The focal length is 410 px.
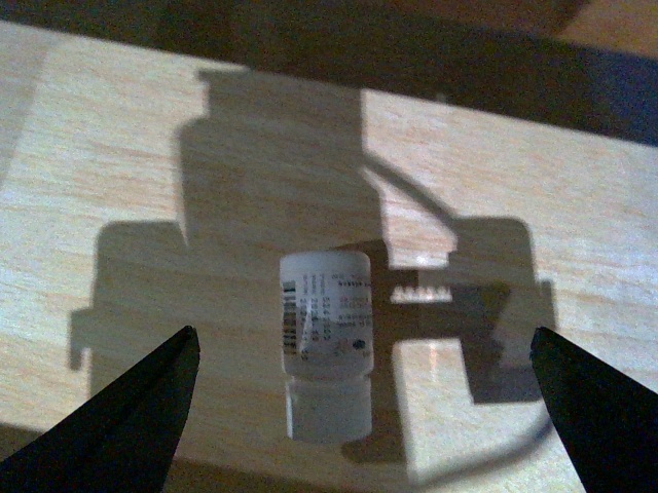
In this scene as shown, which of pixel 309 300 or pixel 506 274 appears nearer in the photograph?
pixel 309 300

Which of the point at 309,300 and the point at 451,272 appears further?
the point at 451,272

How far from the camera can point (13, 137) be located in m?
0.160

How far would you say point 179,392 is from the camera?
0.298 ft

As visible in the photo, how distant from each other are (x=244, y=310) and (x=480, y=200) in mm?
96

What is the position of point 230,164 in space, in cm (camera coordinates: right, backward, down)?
(-3.8, -15.8, -3.4)

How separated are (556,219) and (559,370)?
0.077 metres

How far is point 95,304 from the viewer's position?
150mm

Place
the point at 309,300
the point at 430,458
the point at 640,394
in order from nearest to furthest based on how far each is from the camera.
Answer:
the point at 640,394 < the point at 309,300 < the point at 430,458

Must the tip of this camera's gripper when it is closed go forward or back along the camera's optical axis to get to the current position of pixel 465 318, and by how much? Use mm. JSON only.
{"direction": "forward", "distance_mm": 44}

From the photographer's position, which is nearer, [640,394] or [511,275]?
[640,394]

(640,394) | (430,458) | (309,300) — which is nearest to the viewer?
(640,394)

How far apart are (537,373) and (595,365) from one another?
0.019 meters

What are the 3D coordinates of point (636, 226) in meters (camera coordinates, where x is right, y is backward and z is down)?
(0.113, -0.149, -0.009)

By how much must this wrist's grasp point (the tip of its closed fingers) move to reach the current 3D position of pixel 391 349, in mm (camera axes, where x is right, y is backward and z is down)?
(14, -42, 12)

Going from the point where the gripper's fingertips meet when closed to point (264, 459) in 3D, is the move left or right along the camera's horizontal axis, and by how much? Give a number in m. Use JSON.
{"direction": "left", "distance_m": 0.030}

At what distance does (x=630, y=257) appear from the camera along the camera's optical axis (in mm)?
147

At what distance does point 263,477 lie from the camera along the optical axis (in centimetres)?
13.9

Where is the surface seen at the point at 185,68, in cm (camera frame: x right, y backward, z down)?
(-5.9, -16.6, -7.5)

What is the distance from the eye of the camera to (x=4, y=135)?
160 mm

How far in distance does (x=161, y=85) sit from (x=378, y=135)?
9.0cm

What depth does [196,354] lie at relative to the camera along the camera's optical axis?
0.103m

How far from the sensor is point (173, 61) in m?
0.166

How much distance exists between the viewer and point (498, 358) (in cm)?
14.3

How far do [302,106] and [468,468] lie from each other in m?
0.145

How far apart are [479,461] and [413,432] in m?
0.024

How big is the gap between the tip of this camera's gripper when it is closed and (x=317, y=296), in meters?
0.019
